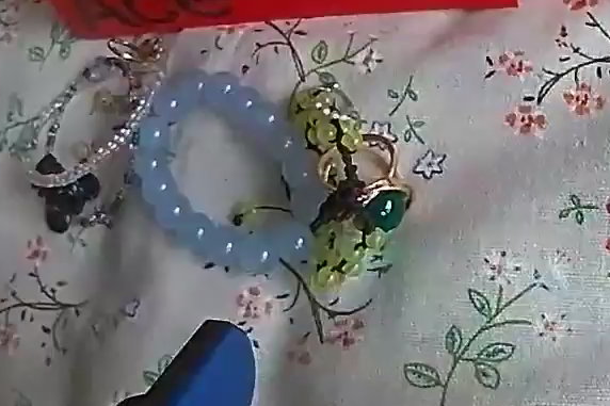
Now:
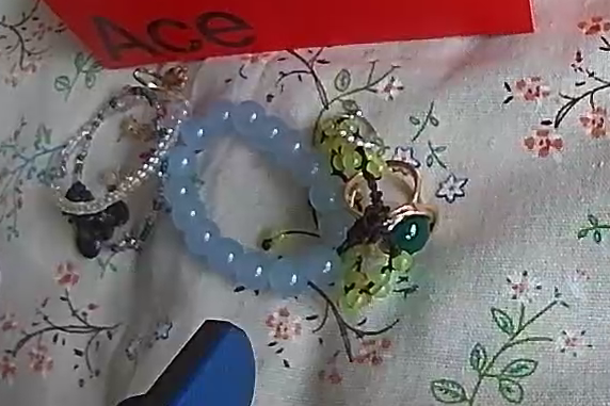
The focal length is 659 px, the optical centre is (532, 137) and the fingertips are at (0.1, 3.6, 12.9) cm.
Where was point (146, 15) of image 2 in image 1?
out of view
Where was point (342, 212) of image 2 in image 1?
[316, 187]
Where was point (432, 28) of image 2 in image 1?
[413, 0]
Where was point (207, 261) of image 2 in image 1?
[176, 236]
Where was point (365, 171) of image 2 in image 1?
[340, 144]
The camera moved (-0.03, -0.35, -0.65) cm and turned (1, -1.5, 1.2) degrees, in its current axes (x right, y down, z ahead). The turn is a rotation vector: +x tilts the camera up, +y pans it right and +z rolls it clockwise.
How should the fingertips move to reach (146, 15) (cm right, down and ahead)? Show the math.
In image 1: out of view, so can't triangulate
Estimated depth ≈ 20.1 cm
Right of the camera ≈ -13.6 cm
Down from the camera ≈ -4.3 cm
Offset = (right, down, depth) - fingertips = (-13.6, -4.3, 20.1) - (0.1, 3.6, 12.9) = (-13.7, -7.9, 7.2) cm
Between the fingers? no
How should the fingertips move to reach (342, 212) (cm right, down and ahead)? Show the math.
In image 1: (316, 187)
Lens distortion: small
With the camera's turn undone = (316, 187) rotated by (-1, 1.5, -1.2) degrees = (336, 202)
Disparity in y = 202 - 212 = -10 px
Pixels from centre = 202 - 137 = 65 px
Depth = (focal length × move down - pixels from centre × move ahead) / disparity = (659 × (-0.35) - 65 × (-0.65)) / (-10) = (-230.65 - (-42.25)) / (-10) = -188.4 / (-10) = 18.8 cm
Right of the camera ≈ -5.6 cm
Down from the camera ≈ 2.2 cm
Offset = (right, down, depth) - fingertips = (-5.6, 2.2, 18.8) - (0.1, 3.6, 12.9) = (-5.7, -1.4, 5.9) cm
Between the fingers? no
